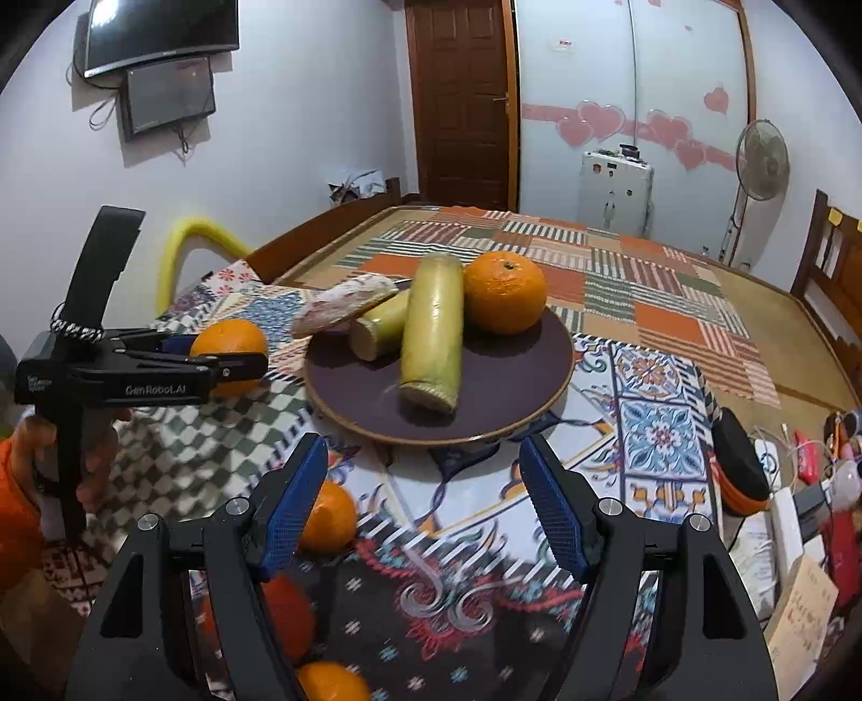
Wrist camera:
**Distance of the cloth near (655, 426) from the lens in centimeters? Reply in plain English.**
I'd estimate 18.5 cm.

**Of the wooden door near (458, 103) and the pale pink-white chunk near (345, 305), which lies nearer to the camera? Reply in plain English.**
The pale pink-white chunk is in front.

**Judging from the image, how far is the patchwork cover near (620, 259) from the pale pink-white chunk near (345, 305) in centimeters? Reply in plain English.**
About 92.5 cm apart.

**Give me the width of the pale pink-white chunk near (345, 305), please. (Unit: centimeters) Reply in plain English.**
About 2.6 cm, judging by the image.

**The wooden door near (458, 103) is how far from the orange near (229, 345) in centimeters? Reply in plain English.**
The distance is about 270.5 cm.

